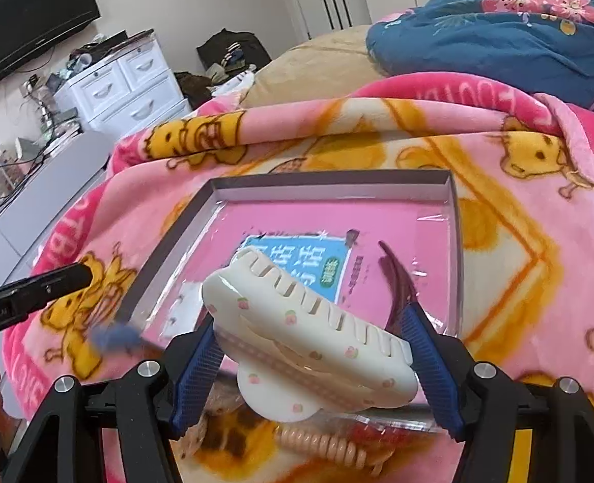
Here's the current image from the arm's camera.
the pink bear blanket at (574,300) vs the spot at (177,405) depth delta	10.7 centimeters
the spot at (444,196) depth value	30.1 centimeters
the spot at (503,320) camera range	20.0 centimeters
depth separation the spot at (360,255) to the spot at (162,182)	20.4 centimeters
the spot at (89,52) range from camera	104.3 centimeters
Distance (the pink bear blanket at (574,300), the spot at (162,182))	57.3 centimeters
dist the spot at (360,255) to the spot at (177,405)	24.0 centimeters
